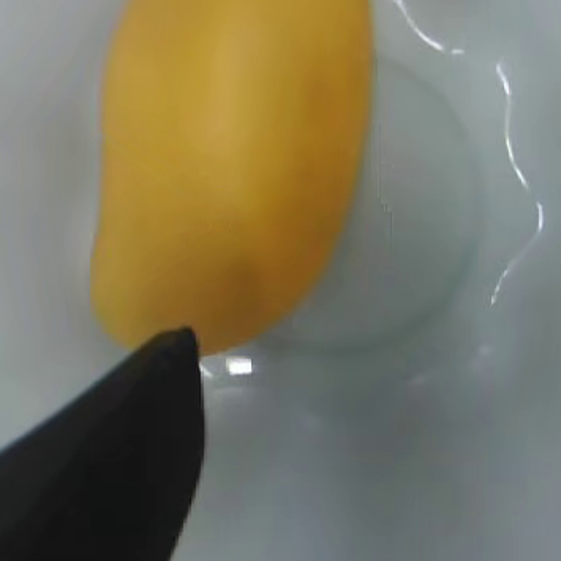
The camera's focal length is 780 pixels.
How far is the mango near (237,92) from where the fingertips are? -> 3.3 in
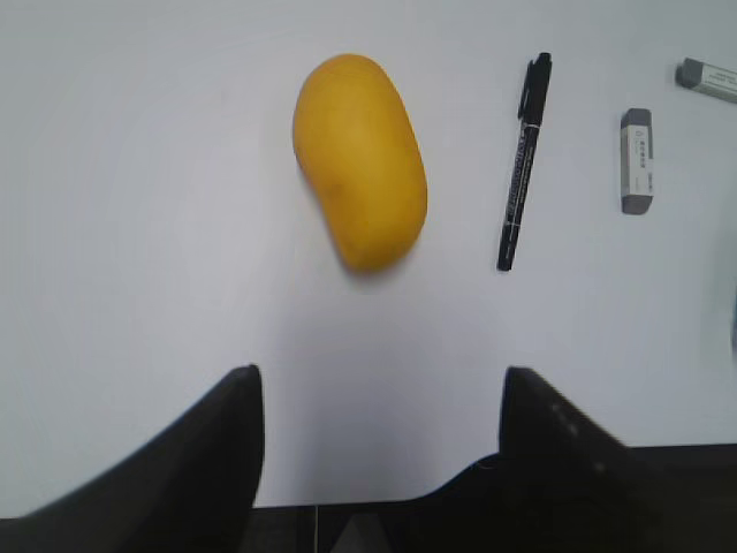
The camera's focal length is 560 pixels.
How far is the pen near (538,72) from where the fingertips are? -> 11.6 in
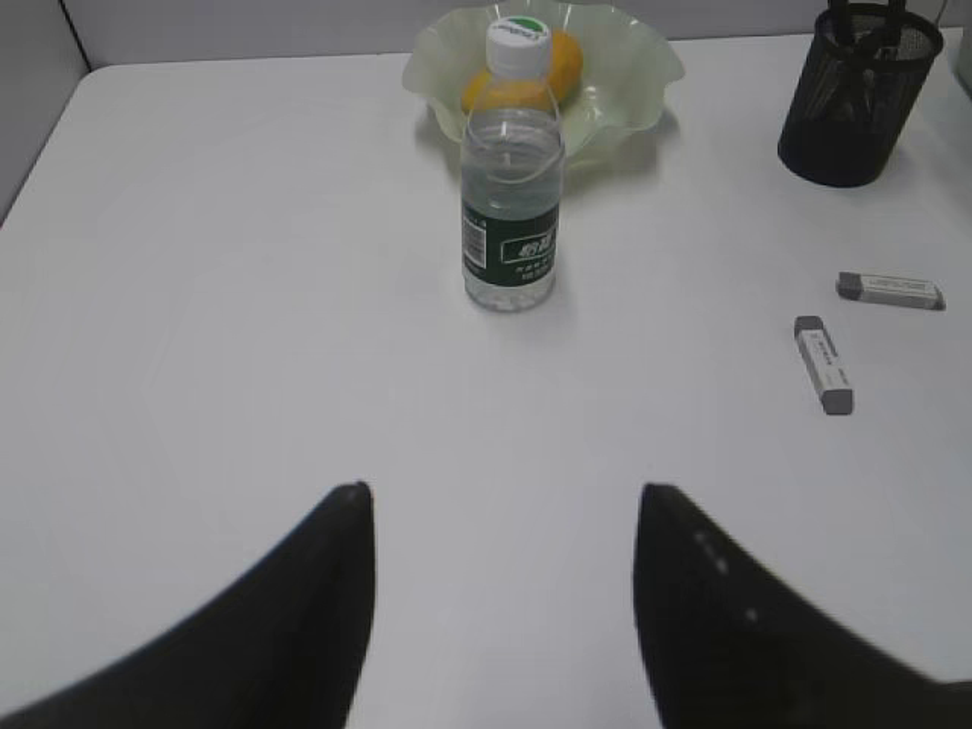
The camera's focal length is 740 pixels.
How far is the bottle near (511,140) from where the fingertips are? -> 12.1 in
